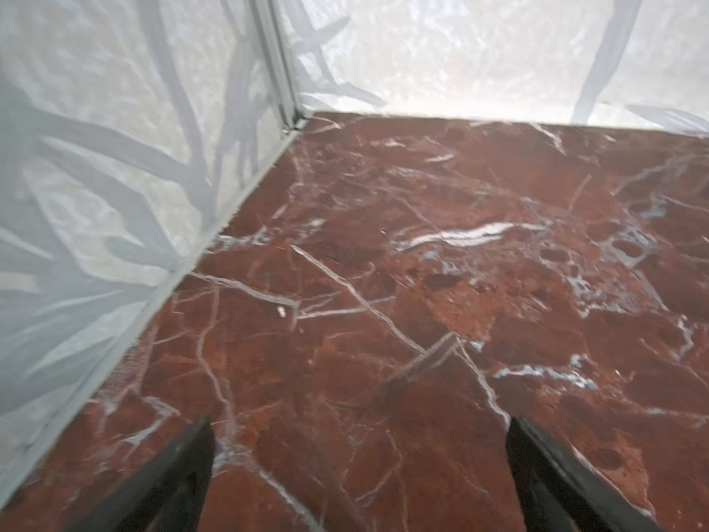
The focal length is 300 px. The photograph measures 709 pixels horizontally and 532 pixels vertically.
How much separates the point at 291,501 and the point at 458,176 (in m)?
0.28

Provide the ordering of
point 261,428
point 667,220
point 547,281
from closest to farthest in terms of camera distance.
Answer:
1. point 261,428
2. point 547,281
3. point 667,220

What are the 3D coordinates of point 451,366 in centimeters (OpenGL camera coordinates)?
(6.1, -5.9, -18.4)

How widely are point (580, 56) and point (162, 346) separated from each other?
0.48 meters

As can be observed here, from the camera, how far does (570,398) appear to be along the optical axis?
0.544 feet

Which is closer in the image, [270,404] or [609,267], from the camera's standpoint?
[270,404]

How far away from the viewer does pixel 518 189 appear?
27.5 centimetres

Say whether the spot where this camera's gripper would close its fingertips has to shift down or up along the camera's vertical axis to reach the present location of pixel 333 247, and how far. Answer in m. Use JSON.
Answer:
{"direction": "up", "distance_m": 0.065}

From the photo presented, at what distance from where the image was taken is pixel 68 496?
0.17 m

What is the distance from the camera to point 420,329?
0.20m

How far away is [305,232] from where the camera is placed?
0.27 m

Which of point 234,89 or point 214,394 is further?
point 234,89

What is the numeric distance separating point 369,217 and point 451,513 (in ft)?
0.67

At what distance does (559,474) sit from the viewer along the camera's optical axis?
70 mm

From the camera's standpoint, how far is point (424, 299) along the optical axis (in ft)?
0.71

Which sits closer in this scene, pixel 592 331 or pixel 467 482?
pixel 467 482

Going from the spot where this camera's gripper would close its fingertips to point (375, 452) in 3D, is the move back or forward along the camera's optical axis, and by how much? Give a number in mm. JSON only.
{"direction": "forward", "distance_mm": 68}

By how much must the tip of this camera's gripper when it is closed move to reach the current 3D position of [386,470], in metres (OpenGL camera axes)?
(0.015, -0.050, -0.062)

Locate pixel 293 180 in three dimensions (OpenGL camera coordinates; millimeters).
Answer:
(-65, 86, -324)

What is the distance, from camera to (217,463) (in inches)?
6.63

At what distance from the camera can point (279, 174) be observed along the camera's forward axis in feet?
1.10

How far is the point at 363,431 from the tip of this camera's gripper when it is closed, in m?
0.08

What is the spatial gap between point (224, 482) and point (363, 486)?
75 millimetres

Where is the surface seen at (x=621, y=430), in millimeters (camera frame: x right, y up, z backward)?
(141, -81, -154)

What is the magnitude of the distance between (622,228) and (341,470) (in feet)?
0.88

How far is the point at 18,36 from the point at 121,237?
14.0 centimetres

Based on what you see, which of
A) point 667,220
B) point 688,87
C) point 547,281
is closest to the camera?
point 547,281
